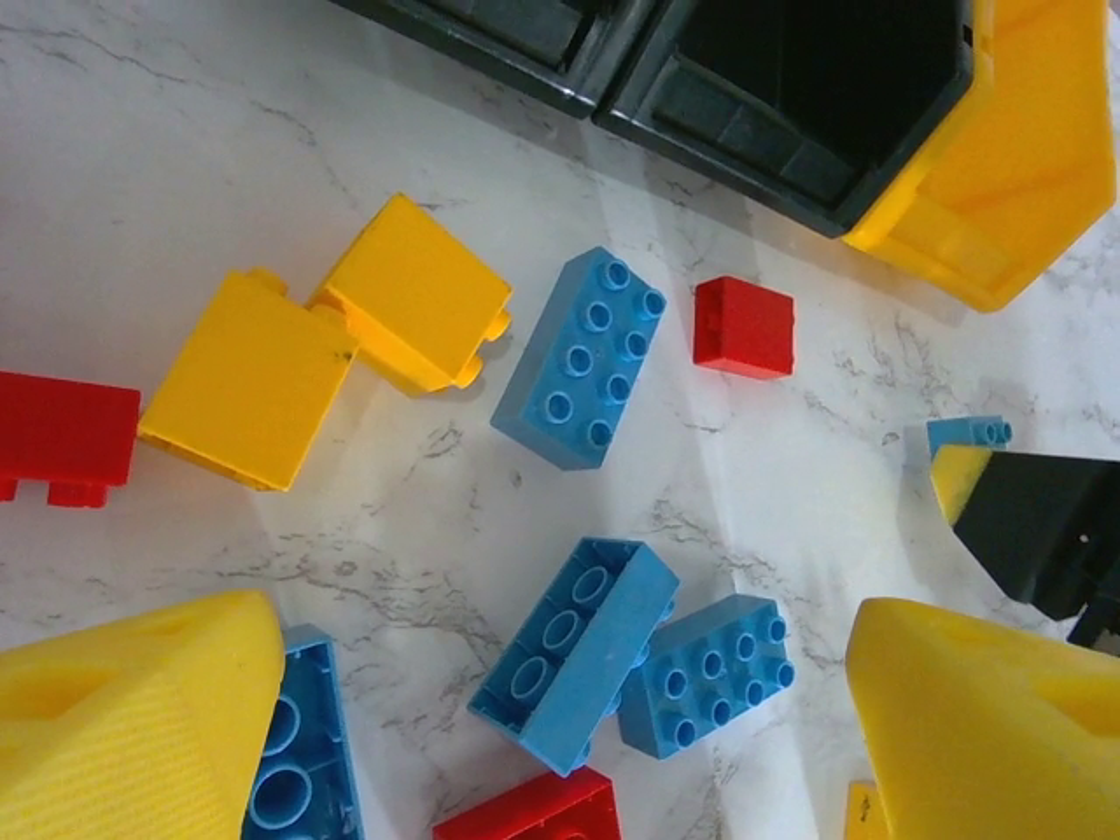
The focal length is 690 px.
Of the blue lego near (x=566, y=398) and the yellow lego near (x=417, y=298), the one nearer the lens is the yellow lego.
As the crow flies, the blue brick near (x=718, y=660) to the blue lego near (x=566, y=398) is 10.1 cm.
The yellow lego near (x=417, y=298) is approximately 4.2 cm in width.
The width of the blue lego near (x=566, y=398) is 3.4 cm.
